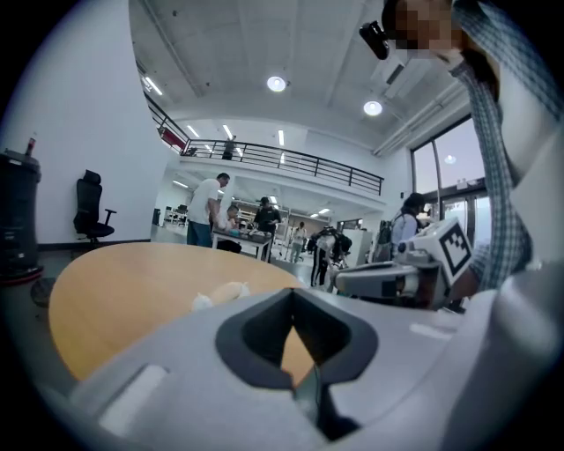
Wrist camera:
Camera-wise, the surface at 294,218 or the soap located at 222,292, which is closer? Answer: The soap located at 222,292.
Find how much deeper the surface at 367,235 is than the surface at 337,310 in this image. Use m. Answer: 3.18 m.
Kindly provide the distance between the surface at 213,128 and the soap located at 222,292. Use m. Answer: 5.52 m.
Checking: how far is the surface at 375,154 from my camera right now, in m? Answer: 3.57 m.
Distance of the surface at 285,136 relative to the surface at 367,235, in m? Answer: 3.93 m.
How far are the surface at 349,140 and the surface at 337,310 from each other, in m? Answer: 4.62 m.
